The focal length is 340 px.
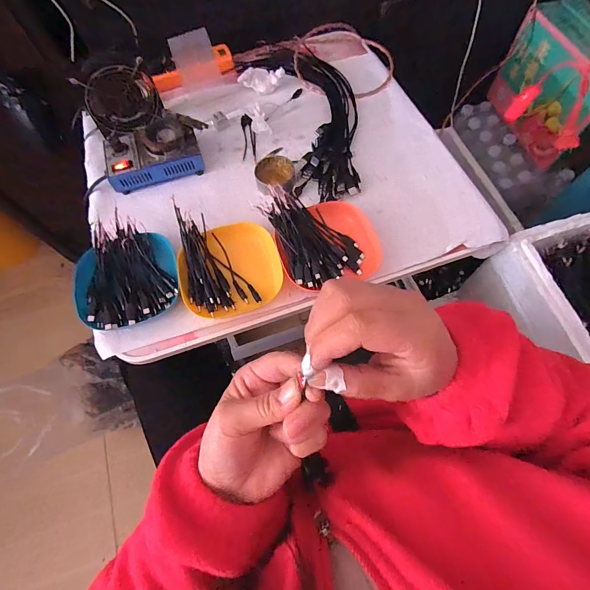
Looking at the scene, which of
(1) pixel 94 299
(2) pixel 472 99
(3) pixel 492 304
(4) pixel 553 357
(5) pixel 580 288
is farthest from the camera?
(2) pixel 472 99

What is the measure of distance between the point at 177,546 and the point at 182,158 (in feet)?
1.716

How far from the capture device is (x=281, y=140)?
611 mm

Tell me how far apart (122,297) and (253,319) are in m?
0.182

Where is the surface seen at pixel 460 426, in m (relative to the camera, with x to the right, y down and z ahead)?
(0.117, 0.093, 0.242)

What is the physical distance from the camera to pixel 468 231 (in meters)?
0.507

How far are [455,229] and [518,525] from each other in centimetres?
41.0

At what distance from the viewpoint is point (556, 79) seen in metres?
0.797

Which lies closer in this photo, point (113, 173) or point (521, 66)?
point (113, 173)

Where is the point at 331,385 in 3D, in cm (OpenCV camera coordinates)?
(2.2, 5.3, 20.1)

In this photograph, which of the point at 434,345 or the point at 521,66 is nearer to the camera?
the point at 434,345

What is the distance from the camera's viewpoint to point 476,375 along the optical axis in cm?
23.8

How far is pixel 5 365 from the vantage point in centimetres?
120.3

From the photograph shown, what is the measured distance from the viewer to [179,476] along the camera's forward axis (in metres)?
0.245

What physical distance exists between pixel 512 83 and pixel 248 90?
2.427 feet

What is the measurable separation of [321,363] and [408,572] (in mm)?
123

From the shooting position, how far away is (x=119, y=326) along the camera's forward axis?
45.2cm

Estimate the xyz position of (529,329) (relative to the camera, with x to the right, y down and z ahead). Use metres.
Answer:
(0.371, 0.055, 0.542)

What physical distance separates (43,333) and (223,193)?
1.160 meters

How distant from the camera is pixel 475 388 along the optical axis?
0.781 feet

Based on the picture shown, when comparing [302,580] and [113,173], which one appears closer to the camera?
[302,580]

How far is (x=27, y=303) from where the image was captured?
1260 mm

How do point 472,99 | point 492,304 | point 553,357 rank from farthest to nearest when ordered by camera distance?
point 472,99
point 492,304
point 553,357
